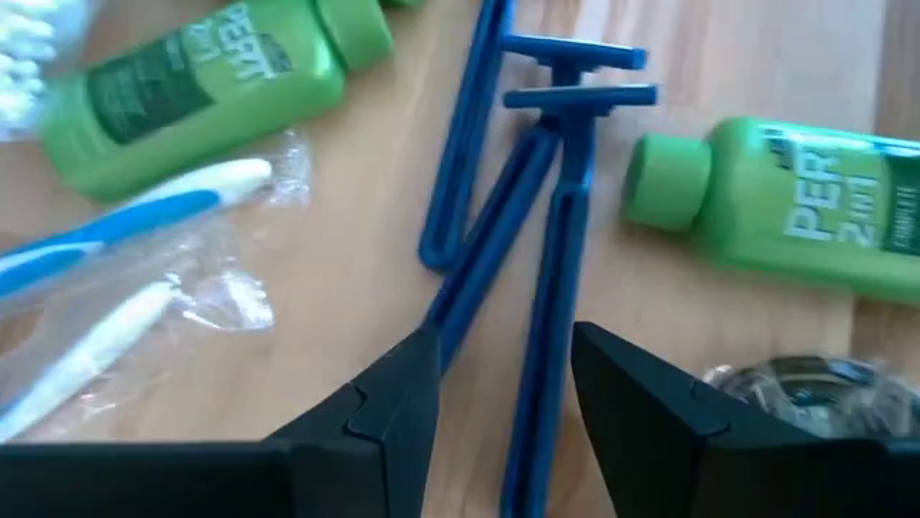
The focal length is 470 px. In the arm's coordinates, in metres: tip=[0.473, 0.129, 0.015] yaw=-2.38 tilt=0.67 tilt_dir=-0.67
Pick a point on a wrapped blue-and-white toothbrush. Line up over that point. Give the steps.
Wrapped blue-and-white toothbrush: at (137, 216)
Spot straight below the gripper: (514, 344)
Gap right in the image ~ -0.105 m
Gap up in the image ~ 0.036 m
Image right, in the arm's axes = (cos(yaw), sin(yaw)) = (cos(-2.38), sin(-2.38)) = (-0.724, -0.690)
Image up, in the arm's axes = (-sin(yaw), cos(yaw)) = (0.690, -0.724)
Move = gap right * image right + gap up * image up = -0.105 * (-0.724, -0.690) + 0.036 * (0.690, -0.724) = (0.101, 0.046) m
Target = tip + move = (0.473, 0.129) + (0.101, 0.046) = (0.574, 0.175) m
Distance to move = sqrt(0.101**2 + 0.046**2) = 0.111 m
Lined up before moving (within 0.02 m)? 0.111 >= 0.02, so no
